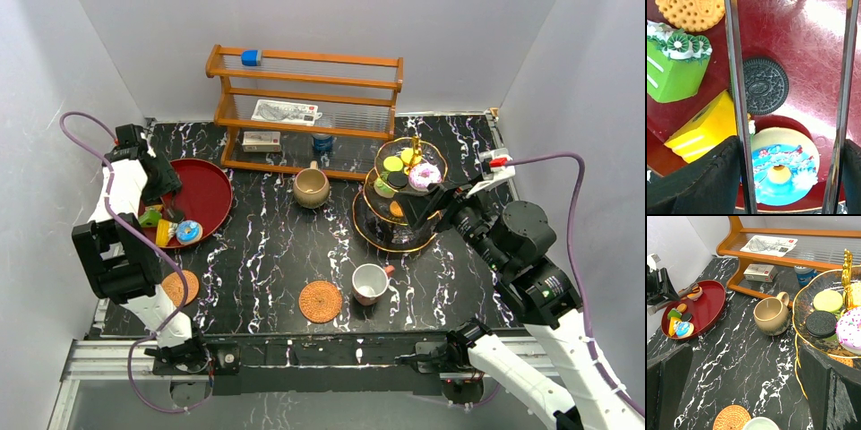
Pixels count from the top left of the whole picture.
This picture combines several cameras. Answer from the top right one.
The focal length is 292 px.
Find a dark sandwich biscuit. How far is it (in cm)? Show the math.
Position in the image: (765, 83)
Edges: (764, 57), (769, 113)
Span in pixels = √((769 - 764)² + (113 - 57)²) = 56 px
Actual span ≈ 4.4 cm
Distance from the camera = focal length · actual span / span in pixels = 292 · 4.4 / 56 = 22.9 cm
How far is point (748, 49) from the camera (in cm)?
22.2
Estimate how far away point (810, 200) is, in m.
0.26
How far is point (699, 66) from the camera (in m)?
0.20
